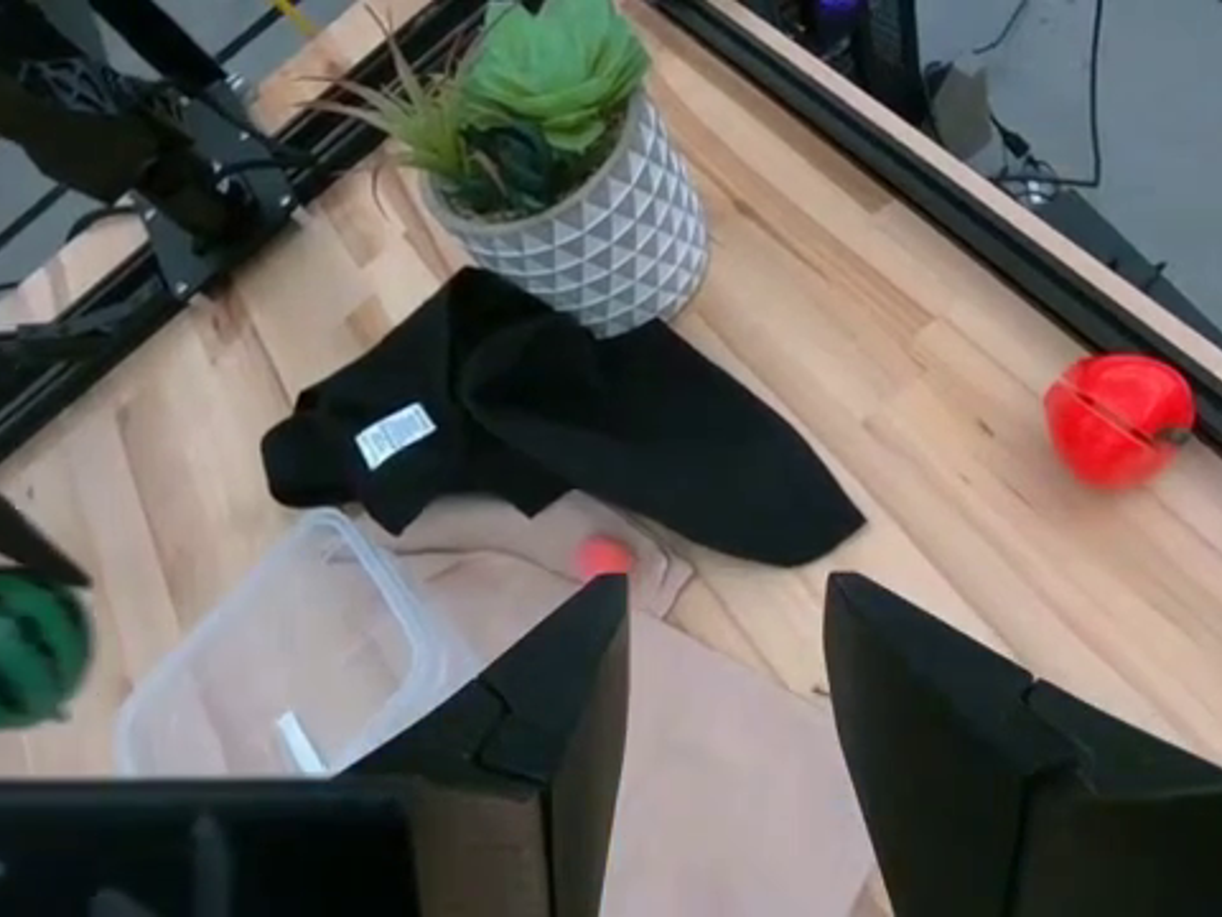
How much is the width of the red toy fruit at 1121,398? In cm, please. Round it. 6 cm.
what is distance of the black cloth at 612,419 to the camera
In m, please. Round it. 0.47 m.
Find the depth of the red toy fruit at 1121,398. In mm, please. 359 mm.
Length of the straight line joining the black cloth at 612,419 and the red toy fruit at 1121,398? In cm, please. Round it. 25 cm.
